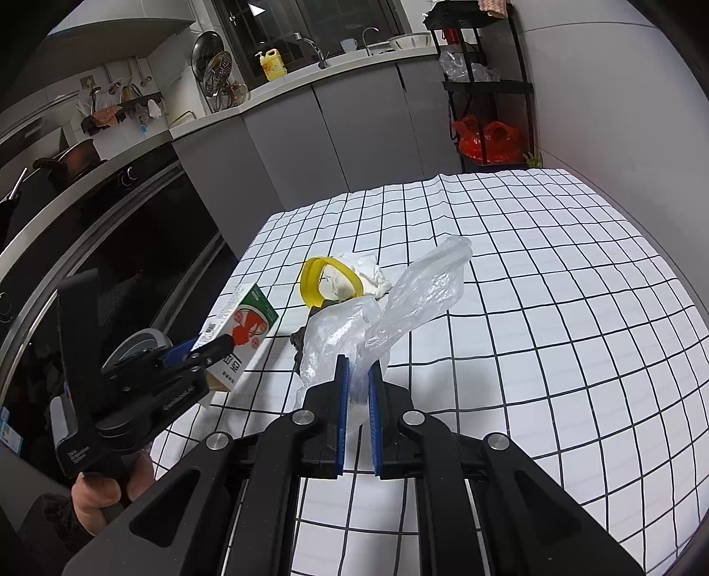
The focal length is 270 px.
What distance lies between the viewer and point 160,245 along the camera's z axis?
59.3 cm

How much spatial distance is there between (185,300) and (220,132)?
69.2 centimetres

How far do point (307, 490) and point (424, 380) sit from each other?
5.26 inches

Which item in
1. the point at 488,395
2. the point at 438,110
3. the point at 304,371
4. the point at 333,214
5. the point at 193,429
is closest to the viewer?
the point at 304,371

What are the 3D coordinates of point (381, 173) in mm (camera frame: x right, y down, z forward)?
(115, -585, 1143)

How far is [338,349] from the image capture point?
0.463ft

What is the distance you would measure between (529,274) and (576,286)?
2.36 inches

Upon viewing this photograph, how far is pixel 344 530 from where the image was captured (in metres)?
0.146

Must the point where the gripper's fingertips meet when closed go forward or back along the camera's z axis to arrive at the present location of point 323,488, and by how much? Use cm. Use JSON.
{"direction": "forward", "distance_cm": 4.6}

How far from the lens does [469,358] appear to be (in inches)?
8.60

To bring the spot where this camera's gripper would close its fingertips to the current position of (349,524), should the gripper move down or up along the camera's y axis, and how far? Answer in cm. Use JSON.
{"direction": "down", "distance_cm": 12.4}

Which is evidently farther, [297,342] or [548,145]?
[548,145]

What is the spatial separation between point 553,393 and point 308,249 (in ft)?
1.281

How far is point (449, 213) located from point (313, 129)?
0.939m

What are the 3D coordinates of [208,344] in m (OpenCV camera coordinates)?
(-0.123, 0.035, 0.201)

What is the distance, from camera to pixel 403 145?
3.387ft

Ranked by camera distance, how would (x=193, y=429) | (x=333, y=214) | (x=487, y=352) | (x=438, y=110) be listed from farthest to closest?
(x=438, y=110), (x=333, y=214), (x=193, y=429), (x=487, y=352)

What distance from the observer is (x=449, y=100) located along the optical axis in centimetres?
83.4

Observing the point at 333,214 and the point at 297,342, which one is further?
the point at 333,214

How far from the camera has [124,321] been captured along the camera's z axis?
46.5 centimetres

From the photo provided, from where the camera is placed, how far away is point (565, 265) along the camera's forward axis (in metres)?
0.251

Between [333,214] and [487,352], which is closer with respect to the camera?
[487,352]

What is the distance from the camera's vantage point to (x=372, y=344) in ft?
0.425

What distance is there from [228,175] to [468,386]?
1073 millimetres

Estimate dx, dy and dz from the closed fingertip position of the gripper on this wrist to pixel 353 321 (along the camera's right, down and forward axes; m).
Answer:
(-0.003, -0.026, 0.020)

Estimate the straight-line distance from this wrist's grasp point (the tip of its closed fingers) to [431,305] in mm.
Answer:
50

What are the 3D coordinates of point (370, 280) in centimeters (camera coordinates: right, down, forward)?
(1.7, -2.5, 30.7)
